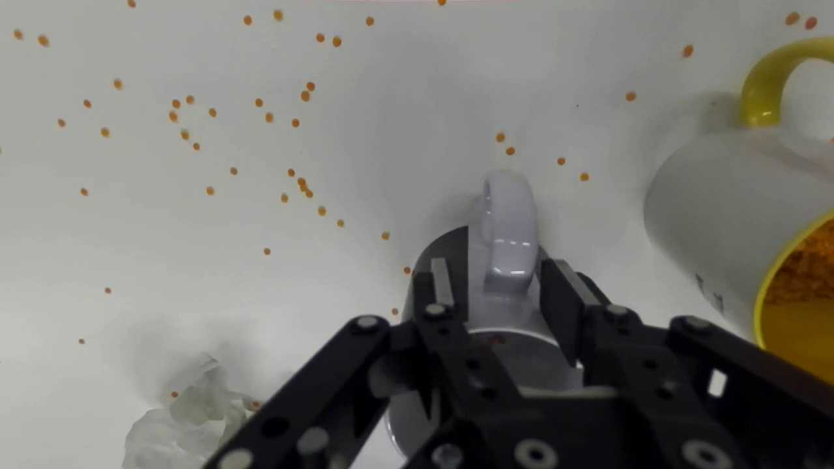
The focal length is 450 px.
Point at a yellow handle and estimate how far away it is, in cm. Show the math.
Position in the image: (762, 98)
Endpoints: (740, 123), (819, 37)
Apparent span = √((819 - 740)² + (123 - 37)²) = 117 px
Actual span ≈ 4.6 cm
Distance = focal length · actual span / apparent span = 450 · 4.6 / 117 = 17.7 cm
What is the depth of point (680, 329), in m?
0.114
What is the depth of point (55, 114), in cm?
24.7
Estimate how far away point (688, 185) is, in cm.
20.0
